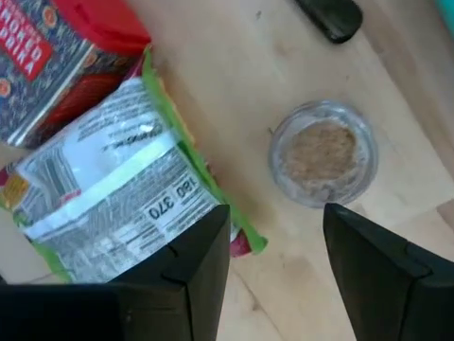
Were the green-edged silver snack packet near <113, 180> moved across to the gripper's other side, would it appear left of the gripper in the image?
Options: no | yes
no

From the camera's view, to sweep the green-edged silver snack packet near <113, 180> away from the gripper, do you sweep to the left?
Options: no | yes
yes

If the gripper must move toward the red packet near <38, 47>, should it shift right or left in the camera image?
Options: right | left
left

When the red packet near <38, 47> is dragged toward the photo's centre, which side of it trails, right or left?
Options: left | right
left

